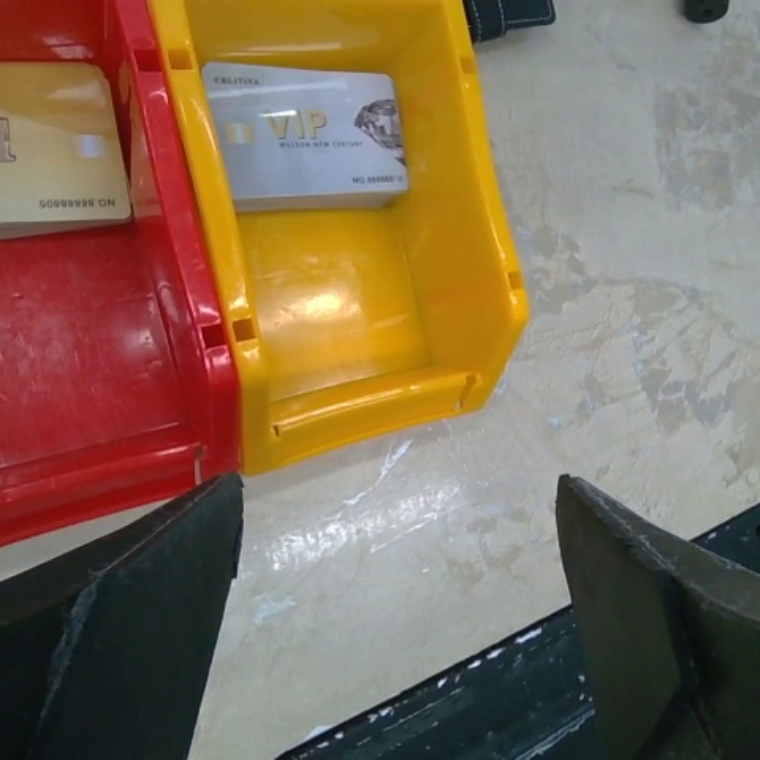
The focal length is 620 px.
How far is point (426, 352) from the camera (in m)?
0.318
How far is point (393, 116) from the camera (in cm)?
28.4
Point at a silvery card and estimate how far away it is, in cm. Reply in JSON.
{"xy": [303, 135], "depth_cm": 26.4}
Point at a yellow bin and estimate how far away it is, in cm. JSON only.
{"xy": [455, 269], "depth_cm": 27.8}
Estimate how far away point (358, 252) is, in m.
0.303
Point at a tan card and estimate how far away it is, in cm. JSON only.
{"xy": [10, 143], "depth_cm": 21.6}
